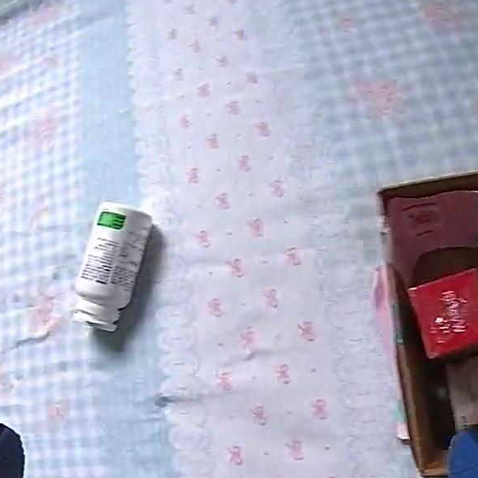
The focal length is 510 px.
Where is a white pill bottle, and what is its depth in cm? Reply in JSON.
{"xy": [106, 279], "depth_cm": 41.1}
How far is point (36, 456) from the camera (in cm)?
43.9
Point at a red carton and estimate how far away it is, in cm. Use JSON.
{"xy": [452, 313], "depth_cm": 25.8}
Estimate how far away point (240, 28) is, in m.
0.471
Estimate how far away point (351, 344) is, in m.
0.378
